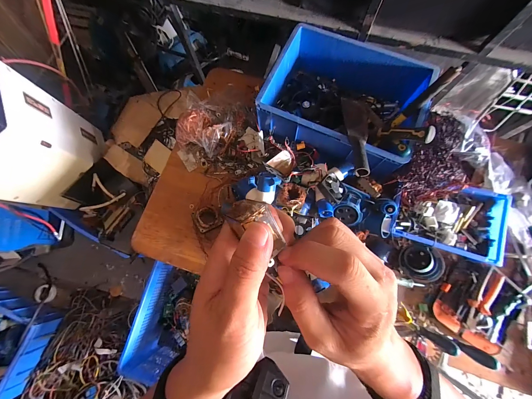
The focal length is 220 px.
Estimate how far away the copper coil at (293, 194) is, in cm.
67.5
